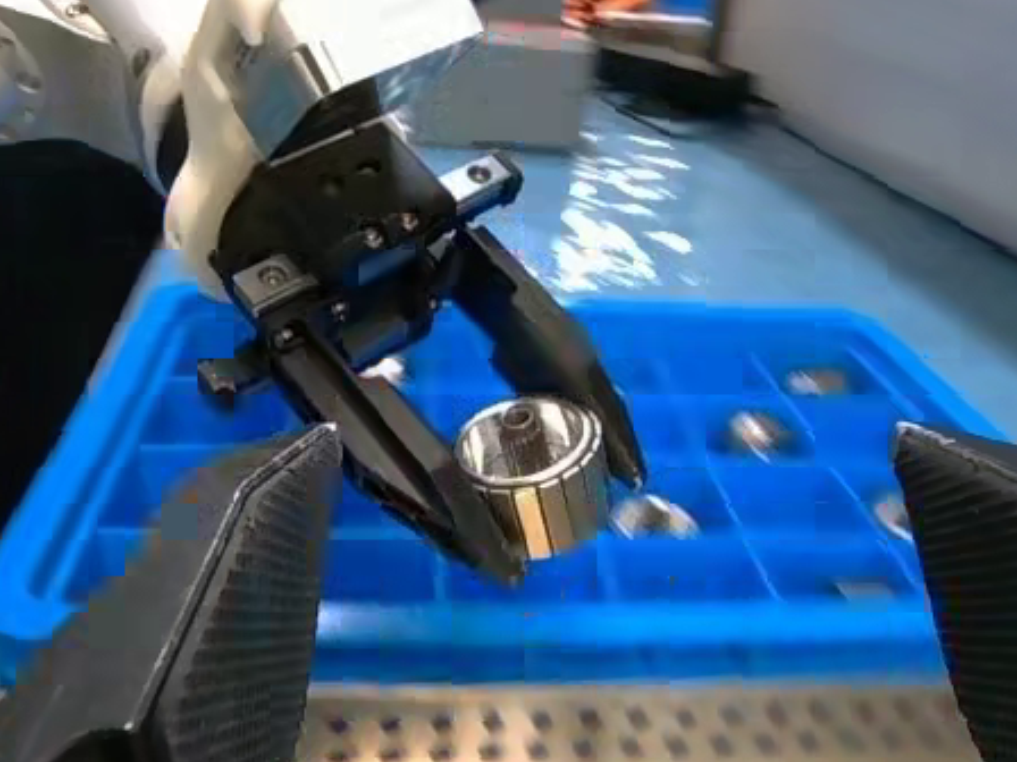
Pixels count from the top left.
Q1. Set the gripper width for the faceted metal roller at (532, 454): how wide is it?
A1. About 2.9 centimetres

Q2. How far from the camera would you say the faceted metal roller at (532, 454) is?
A2. About 19.6 centimetres

